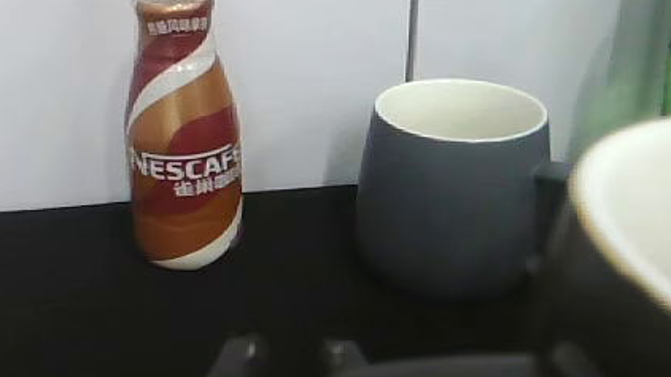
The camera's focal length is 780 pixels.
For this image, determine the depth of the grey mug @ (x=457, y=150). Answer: ~33.4 cm
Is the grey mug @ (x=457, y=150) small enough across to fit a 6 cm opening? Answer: No
